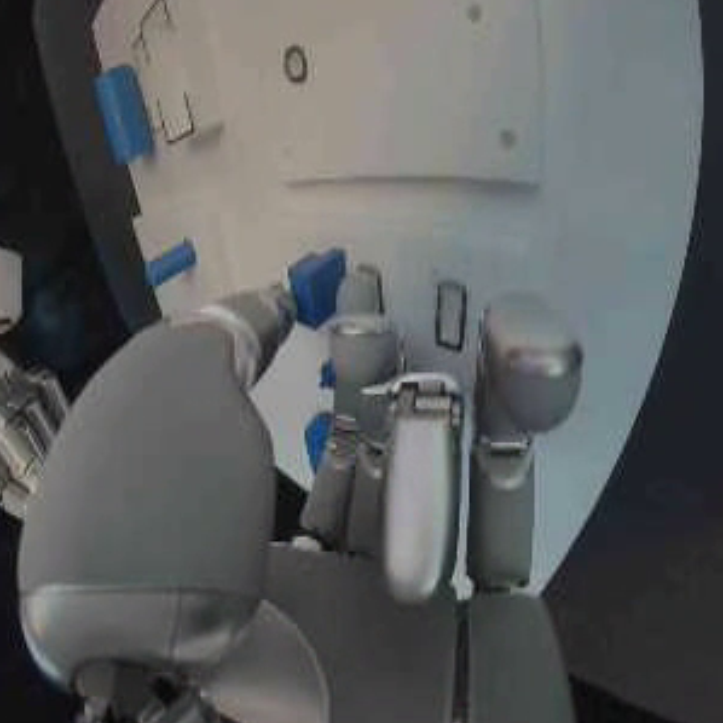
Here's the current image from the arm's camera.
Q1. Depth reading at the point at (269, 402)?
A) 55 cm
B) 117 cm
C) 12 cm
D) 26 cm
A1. D) 26 cm

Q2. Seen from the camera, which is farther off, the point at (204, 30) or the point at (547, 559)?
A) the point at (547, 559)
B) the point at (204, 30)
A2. A) the point at (547, 559)

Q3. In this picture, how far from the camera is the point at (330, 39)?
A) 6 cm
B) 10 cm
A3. B) 10 cm

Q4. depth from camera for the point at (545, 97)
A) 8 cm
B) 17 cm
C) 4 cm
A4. A) 8 cm

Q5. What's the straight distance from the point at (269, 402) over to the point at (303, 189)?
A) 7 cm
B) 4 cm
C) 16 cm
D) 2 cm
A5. C) 16 cm

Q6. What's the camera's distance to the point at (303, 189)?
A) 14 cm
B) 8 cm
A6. A) 14 cm

